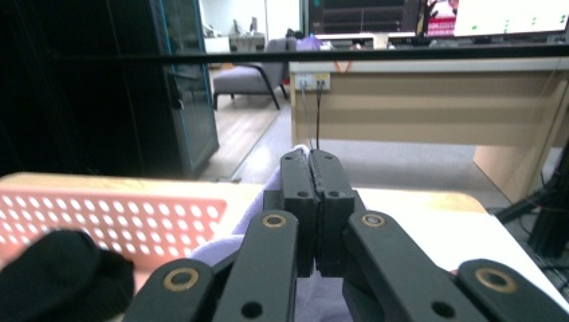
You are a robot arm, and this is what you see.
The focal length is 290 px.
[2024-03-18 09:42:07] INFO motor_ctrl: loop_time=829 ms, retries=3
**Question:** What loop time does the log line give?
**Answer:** 829 ms

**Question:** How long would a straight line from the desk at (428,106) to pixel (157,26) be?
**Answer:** Just about 1.35 m.

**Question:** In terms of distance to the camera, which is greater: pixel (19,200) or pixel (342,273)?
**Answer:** Pixel (19,200), it's more distant.

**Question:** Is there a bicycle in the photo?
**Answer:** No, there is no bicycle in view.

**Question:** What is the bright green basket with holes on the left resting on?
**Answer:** The basket is pink, not green; it's on a light wood-toned table.

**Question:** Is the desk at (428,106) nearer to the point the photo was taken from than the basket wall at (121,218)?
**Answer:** No

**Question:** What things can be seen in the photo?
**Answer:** A black gripper, pink basket, pale purple cloth, black cloth-like item, desk, monitors, armchair and dark cabinet.

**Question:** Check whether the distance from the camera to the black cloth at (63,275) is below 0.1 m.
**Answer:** No

